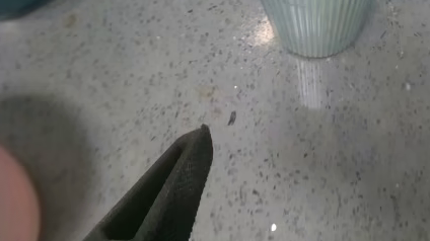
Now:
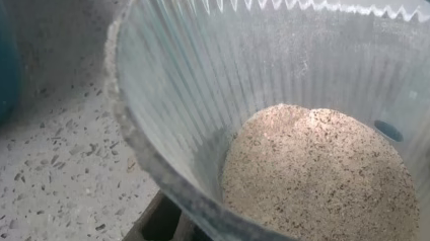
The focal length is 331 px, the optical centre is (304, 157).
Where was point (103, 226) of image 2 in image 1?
[191, 10]
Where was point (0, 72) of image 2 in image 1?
out of view
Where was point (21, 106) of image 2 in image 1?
out of view
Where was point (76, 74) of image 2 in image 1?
out of view
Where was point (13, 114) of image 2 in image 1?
out of view
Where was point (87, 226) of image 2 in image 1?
[183, 10]
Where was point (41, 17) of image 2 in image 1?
out of view
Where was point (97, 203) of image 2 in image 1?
out of view
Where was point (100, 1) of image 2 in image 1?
out of view
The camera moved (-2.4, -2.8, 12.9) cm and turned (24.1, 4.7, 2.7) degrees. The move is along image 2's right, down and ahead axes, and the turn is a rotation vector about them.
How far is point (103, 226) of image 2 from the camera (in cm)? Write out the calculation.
Same point in image 1: (191, 10)
Lens distortion: small
With the camera's turn undone = (191, 10) rotated by (-24.1, -4.7, -2.7) degrees = (167, 162)
Shift in x = 167 - 103 = 64 px
Pixels from centre = 167 - 304 = -137 px
Depth = (focal length · move right - pixels from centre · move ahead) / shift = (331 · (-2.4) - (-137) · 12.9) / 64 = (-794.4 - (-1767.3)) / 64 = 972.9 / 64 = 15.2 cm
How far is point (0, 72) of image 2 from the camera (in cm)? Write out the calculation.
Same point in image 1: out of view, so can't triangulate
Estimated depth ≈ 15.5 cm
